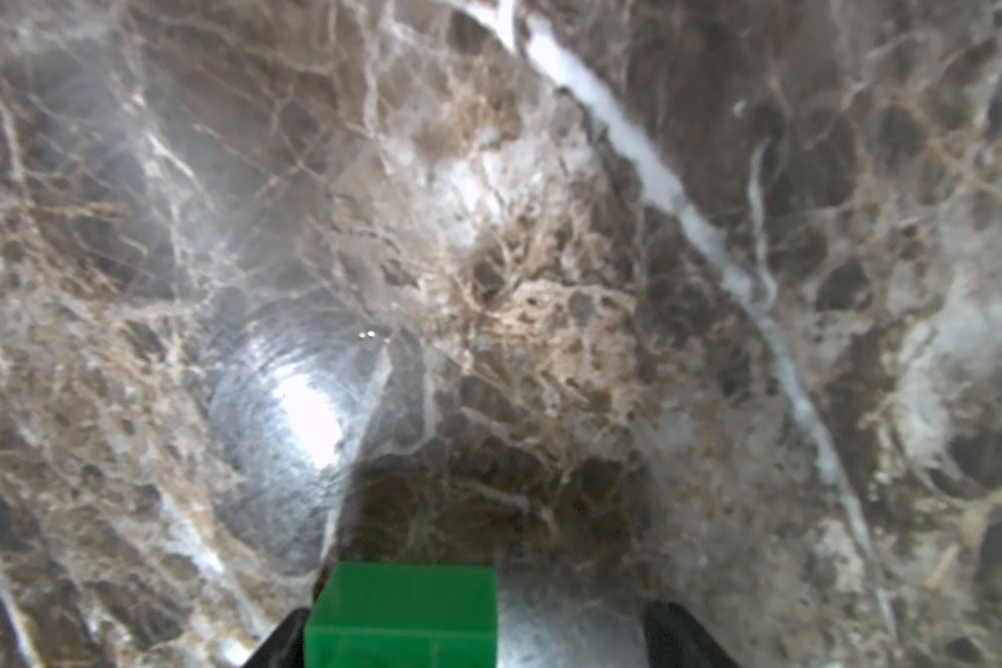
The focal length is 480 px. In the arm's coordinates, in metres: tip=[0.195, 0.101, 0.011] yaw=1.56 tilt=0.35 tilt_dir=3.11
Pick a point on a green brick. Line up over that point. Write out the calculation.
Green brick: pixel (398, 650)
Going straight down, the gripper lands at: (479, 625)
Offset right in the image ~ -0.012 m
Offset up in the image ~ 0.010 m (measured in the arm's xy plane; from this camera angle, the point appears below the landing spot)
Image right, in the arm's axes = (cos(yaw), sin(yaw)) = (cos(1.56), sin(1.56)) = (0.011, 1.000)
Image up, in the arm's axes = (-sin(yaw), cos(yaw)) = (-1.000, 0.011)
Move = offset right * image right + offset up * image up = -0.012 * (0.011, 1.000) + 0.010 * (-1.000, 0.011) = (-0.010, -0.012) m
New position = tip + move = (0.195, 0.101) + (-0.010, -0.012) = (0.185, 0.089) m
Length of the move = sqrt((-0.010)**2 + (-0.012)**2) = 0.016 m
Lined up before moving (within 0.02 m)? 0.016 < 0.02, so yes
